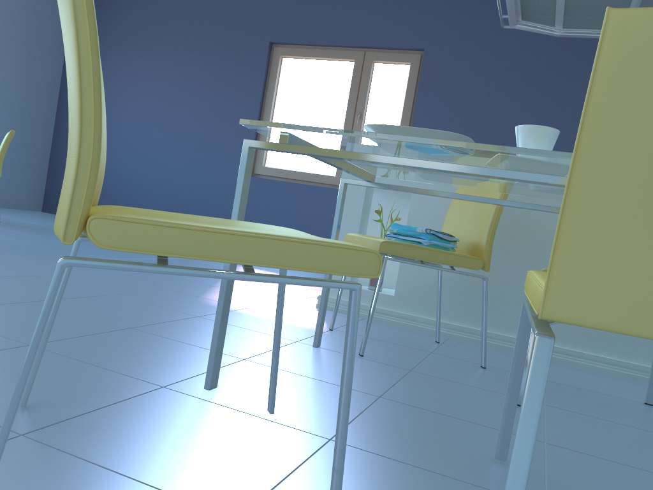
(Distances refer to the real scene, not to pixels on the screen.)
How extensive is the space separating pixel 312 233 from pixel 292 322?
9.53 ft

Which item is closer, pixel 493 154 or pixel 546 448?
pixel 493 154

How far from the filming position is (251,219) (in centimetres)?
530

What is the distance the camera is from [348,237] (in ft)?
6.94

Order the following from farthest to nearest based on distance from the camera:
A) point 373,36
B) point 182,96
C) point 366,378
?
point 182,96
point 373,36
point 366,378

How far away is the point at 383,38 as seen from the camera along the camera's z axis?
488cm

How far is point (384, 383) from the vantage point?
5.04ft

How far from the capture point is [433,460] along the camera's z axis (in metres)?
1.06

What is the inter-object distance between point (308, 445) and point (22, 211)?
18.8 ft

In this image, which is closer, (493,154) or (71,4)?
(71,4)

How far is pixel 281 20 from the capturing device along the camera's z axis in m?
5.23

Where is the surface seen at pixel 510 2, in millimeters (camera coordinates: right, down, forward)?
(874, -1153, 2686)

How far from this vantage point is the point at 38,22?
228 inches

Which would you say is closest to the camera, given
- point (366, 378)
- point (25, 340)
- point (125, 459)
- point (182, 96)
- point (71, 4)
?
point (71, 4)

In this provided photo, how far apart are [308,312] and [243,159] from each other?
1376 millimetres

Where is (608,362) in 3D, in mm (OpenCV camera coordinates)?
(1105, 462, 2220)

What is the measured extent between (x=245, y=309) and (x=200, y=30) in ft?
13.5

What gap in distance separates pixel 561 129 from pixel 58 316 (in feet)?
12.8

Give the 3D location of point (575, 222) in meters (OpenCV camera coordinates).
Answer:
(0.30, -0.03, 0.69)

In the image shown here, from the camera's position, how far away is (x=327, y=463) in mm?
966

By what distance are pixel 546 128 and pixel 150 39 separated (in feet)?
17.9

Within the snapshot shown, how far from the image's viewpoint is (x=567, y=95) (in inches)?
171
